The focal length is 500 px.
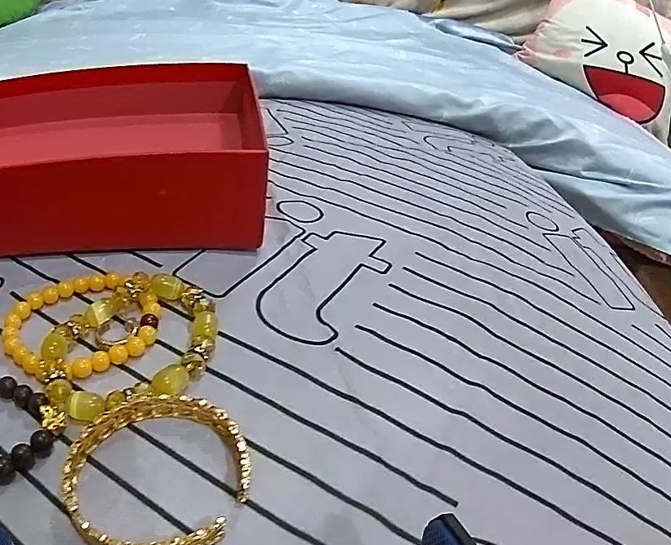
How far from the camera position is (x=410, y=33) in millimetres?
958

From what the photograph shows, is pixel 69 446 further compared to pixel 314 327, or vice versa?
pixel 314 327

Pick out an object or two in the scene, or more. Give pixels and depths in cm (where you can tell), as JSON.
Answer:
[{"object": "chunky gold cuff", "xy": [154, 476], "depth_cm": 13.6}, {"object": "yellow bead bracelets", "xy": [91, 334]}]

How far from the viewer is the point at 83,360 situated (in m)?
0.16

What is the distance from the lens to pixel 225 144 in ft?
1.18

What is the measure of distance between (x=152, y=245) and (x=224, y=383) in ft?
0.30

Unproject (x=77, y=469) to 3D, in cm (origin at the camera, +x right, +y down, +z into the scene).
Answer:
(-7.8, 5.9, 13.0)

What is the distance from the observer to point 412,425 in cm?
17.0

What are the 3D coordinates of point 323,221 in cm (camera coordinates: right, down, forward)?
(-0.6, -2.8, 27.8)

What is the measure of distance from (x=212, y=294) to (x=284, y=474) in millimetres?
93

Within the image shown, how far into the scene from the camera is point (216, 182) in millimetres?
218

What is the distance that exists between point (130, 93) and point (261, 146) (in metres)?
0.23

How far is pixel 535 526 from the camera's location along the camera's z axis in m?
0.14

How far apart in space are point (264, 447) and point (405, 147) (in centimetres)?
31.4

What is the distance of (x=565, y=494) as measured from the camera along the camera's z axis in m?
0.15

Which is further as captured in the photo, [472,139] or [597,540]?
[472,139]

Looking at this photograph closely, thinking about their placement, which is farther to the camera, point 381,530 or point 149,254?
point 149,254

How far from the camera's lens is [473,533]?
0.452 feet
